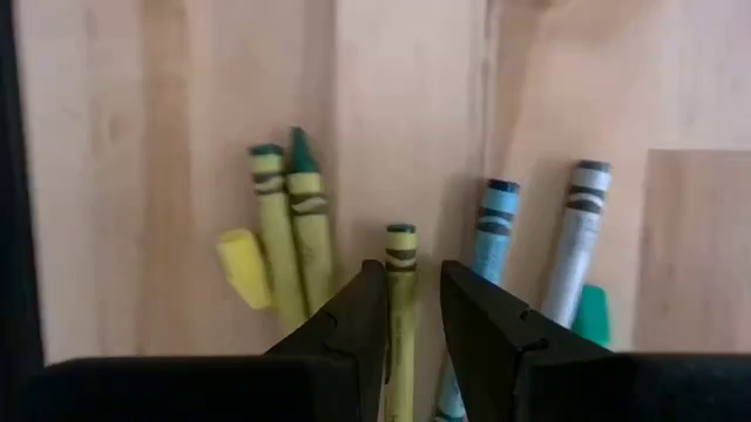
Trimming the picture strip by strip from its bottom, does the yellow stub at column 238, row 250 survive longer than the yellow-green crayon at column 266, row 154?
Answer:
No
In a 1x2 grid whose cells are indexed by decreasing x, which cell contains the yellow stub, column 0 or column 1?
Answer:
Column 1
